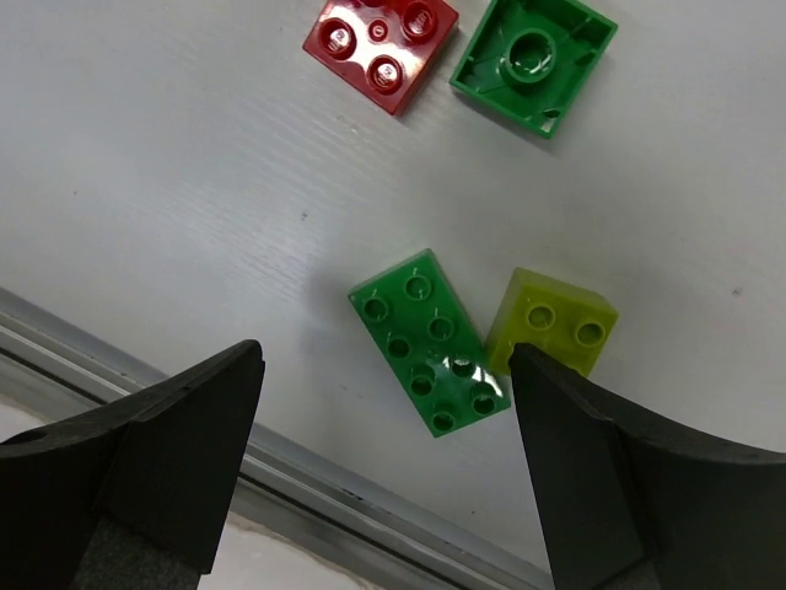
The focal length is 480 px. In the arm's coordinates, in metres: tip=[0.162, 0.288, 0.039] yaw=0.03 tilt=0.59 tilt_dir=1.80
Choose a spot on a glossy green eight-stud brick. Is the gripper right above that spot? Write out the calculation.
Glossy green eight-stud brick: pixel (430, 342)
Going straight down, the gripper lands at: (395, 330)
Offset right in the image ≈ 0.013 m
Offset up in the image ≈ -0.004 m
Image right, in the arm's axes = (cos(yaw), sin(yaw)) = (cos(0.03), sin(0.03)) = (1.000, 0.030)
Image up, in the arm's axes = (-sin(yaw), cos(yaw)) = (-0.030, 1.000)
Move = offset right × image right + offset up × image up = 0.013 × (1.000, 0.030) + (-0.004) × (-0.030, 1.000) = (0.013, -0.004) m
Goal = tip + move = (0.162, 0.288) + (0.013, -0.004) = (0.175, 0.284) m
Length of the move = √(0.013² + (-0.004)²) = 0.014 m
Lined up (within 0.02 m)? 0.014 < 0.02, so yes
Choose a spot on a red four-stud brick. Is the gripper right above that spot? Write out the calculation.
Red four-stud brick: pixel (381, 49)
Going straight down, the gripper lands at: (395, 330)
Offset right in the image ≈ 0.000 m
Offset up in the image ≈ 0.087 m
Image right, in the arm's axes = (cos(yaw), sin(yaw)) = (cos(0.03), sin(0.03)) = (1.000, 0.030)
Image up, in the arm's axes = (-sin(yaw), cos(yaw)) = (-0.030, 1.000)
Move = offset right × image right + offset up × image up = 0.000 × (1.000, 0.030) + 0.087 × (-0.030, 1.000) = (-0.003, 0.087) m
Goal = tip + move = (0.162, 0.288) + (-0.003, 0.087) = (0.159, 0.375) m
Length of the move = √((-0.003)² + 0.087²) = 0.087 m
Lined up (within 0.02 m)? 0.087 ≥ 0.02, so no
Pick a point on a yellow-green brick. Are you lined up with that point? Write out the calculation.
Yellow-green brick: pixel (550, 334)
Going straight down, the gripper lands at: (395, 330)
Offset right in the image ≈ 0.051 m
Offset up in the image ≈ 0.004 m
Image right, in the arm's axes = (cos(yaw), sin(yaw)) = (cos(0.03), sin(0.03)) = (1.000, 0.030)
Image up, in the arm's axes = (-sin(yaw), cos(yaw)) = (-0.030, 1.000)
Move = offset right × image right + offset up × image up = 0.051 × (1.000, 0.030) + 0.004 × (-0.030, 1.000) = (0.051, 0.006) m
Goal = tip + move = (0.162, 0.288) + (0.051, 0.006) = (0.213, 0.294) m
Length of the move = √(0.051² + 0.006²) = 0.051 m
Lined up (within 0.02 m)? 0.051 ≥ 0.02, so no
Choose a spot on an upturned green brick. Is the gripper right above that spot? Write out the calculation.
Upturned green brick: pixel (533, 62)
Going straight down, the gripper lands at: (395, 330)
Offset right in the image ≈ 0.041 m
Offset up in the image ≈ 0.083 m
Image right, in the arm's axes = (cos(yaw), sin(yaw)) = (cos(0.03), sin(0.03)) = (1.000, 0.030)
Image up, in the arm's axes = (-sin(yaw), cos(yaw)) = (-0.030, 1.000)
Move = offset right × image right + offset up × image up = 0.041 × (1.000, 0.030) + 0.083 × (-0.030, 1.000) = (0.039, 0.084) m
Goal = tip + move = (0.162, 0.288) + (0.039, 0.084) = (0.201, 0.372) m
Length of the move = √(0.039² + 0.084²) = 0.093 m
Lined up (within 0.02 m)? 0.093 ≥ 0.02, so no
